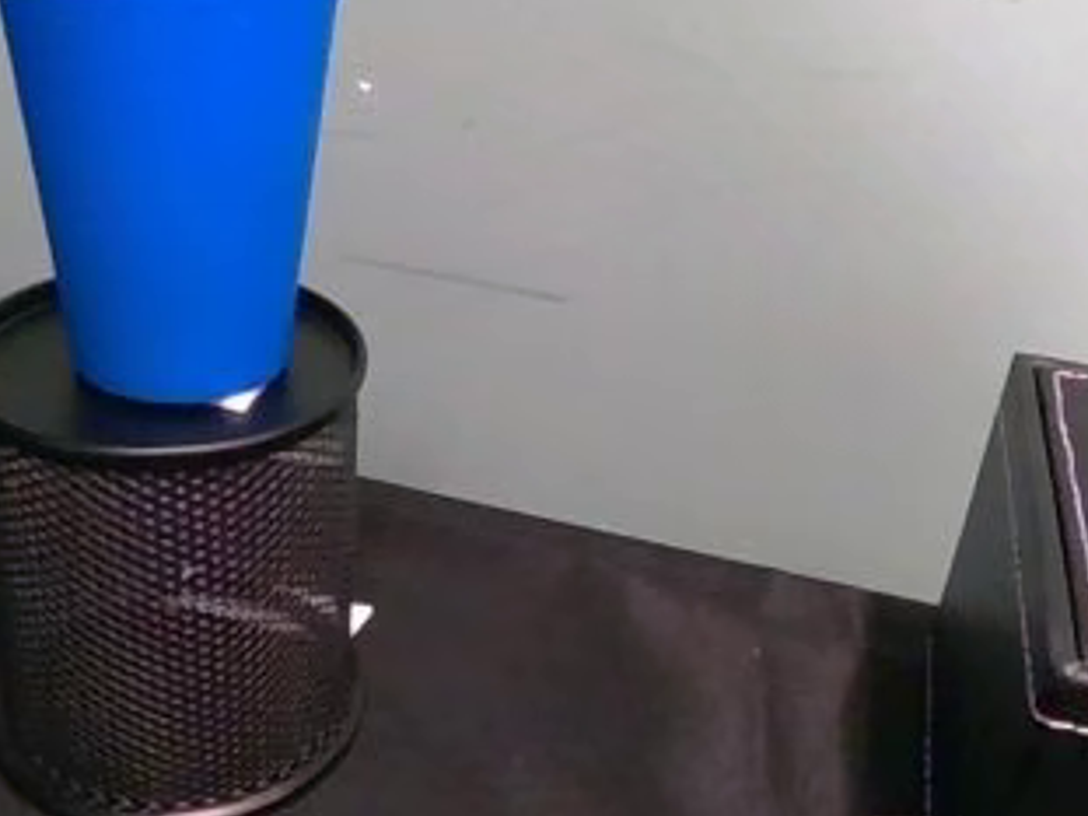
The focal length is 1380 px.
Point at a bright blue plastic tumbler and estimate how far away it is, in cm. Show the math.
Position in the image: (166, 47)
Edge pixels: (33, 162), (313, 162)
Size in the image = 313 - 33 = 280 px
Real size ~ 5.0 cm
Distance = focal length * real size / size in the image = 1380 * 5.0 / 280 = 24.6 cm
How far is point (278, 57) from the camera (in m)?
0.235
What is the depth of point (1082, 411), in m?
0.306
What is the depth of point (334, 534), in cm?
28.8
